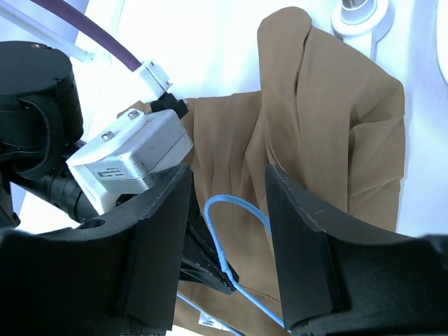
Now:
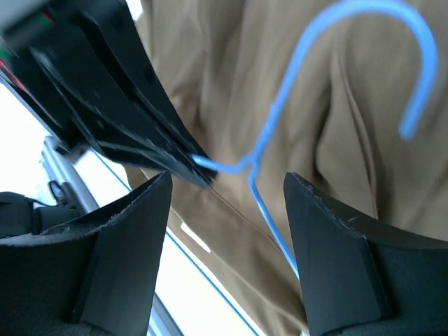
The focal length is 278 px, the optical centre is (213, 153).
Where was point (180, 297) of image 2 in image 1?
out of view
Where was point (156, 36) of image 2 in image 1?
hidden
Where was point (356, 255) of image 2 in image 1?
on the gripper
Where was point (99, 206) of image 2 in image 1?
hidden
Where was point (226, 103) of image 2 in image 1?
hidden
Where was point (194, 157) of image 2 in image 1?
moved
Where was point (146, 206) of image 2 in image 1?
on the gripper
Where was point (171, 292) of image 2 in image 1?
out of view
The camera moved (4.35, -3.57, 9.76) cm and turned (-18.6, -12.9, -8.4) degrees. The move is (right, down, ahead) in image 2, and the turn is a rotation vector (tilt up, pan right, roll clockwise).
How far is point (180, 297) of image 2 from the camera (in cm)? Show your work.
In image 1: out of view, so can't triangulate
Estimated depth ~ 30.7 cm
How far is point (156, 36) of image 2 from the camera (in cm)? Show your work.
In image 1: hidden, so can't triangulate
Estimated depth ~ 40.5 cm
